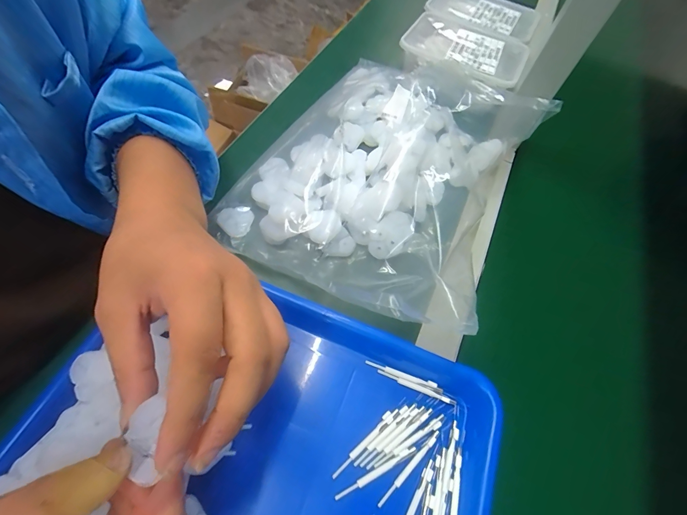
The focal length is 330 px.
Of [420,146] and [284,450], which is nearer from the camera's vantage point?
[284,450]

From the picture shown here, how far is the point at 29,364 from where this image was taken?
0.881ft

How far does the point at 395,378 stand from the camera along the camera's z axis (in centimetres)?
29.0

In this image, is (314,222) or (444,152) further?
(444,152)

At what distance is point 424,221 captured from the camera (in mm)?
364

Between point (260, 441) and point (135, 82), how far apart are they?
29.7 centimetres

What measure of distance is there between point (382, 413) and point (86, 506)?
199 mm

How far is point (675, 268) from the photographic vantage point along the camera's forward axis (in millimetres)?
660

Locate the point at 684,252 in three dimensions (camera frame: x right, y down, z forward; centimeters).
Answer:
(66.4, -0.9, 63.5)

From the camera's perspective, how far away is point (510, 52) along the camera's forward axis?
48.0 cm

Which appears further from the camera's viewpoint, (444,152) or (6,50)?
(444,152)

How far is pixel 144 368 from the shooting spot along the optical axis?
0.172 meters

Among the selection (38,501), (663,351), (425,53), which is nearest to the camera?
(38,501)

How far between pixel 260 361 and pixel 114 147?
21.5 cm

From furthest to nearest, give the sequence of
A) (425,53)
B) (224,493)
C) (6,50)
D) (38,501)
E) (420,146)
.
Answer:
(425,53) > (420,146) > (224,493) > (6,50) > (38,501)

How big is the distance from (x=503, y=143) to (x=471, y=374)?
290mm

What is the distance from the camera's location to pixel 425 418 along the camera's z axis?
273 mm

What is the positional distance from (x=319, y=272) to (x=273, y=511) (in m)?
0.187

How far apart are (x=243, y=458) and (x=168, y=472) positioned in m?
0.135

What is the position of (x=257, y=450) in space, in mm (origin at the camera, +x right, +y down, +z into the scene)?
(-68, 152, 256)

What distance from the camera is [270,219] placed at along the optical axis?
34.4 centimetres

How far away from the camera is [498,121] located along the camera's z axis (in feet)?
1.456

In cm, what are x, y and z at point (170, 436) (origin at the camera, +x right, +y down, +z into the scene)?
(-7.3, 7.6, 13.8)
